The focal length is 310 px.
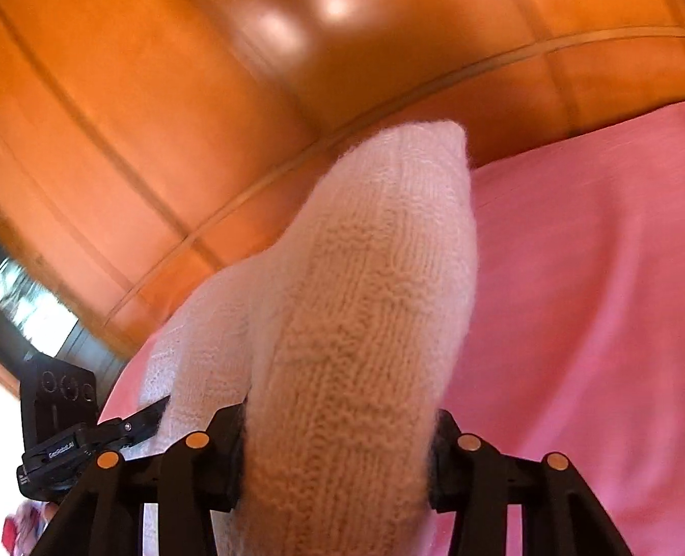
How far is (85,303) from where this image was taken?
2.769 ft

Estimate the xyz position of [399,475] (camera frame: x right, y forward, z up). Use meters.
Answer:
(0.016, 0.072, -0.053)

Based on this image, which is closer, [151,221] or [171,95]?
[171,95]

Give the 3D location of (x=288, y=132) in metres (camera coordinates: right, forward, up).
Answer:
(-0.082, 0.458, 0.233)

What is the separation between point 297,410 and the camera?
0.275 ft

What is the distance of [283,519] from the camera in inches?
2.65

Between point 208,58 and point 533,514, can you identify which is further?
point 208,58

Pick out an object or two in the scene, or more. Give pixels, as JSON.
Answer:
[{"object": "pink cover", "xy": [611, 296]}, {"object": "dark framed screen", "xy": [0, 301]}]

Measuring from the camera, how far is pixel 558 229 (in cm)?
26.7

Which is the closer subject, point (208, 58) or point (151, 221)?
point (208, 58)

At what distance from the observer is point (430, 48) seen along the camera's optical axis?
0.326 meters

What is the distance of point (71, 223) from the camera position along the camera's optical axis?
612mm

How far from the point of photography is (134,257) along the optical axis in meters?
0.681

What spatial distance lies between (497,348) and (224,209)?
20.87 inches

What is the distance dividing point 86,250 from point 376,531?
0.970 m

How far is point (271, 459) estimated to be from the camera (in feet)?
0.252

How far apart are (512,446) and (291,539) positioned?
0.566ft

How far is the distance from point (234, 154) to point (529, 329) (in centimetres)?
50.2
